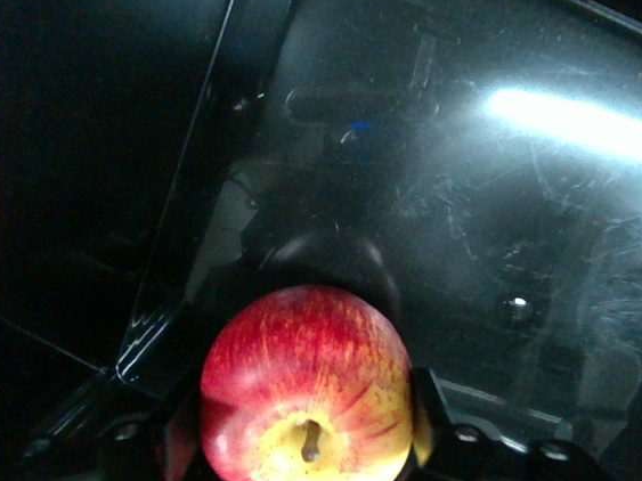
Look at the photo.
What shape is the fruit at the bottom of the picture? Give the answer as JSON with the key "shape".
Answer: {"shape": "round"}
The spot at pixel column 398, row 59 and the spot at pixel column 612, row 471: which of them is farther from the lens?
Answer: The more distant is the spot at pixel column 612, row 471.
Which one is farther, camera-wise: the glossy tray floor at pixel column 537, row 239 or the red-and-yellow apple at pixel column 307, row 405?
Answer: the glossy tray floor
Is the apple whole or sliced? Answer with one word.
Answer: Whole
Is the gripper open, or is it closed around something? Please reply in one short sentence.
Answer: The gripper is closed around an apple.
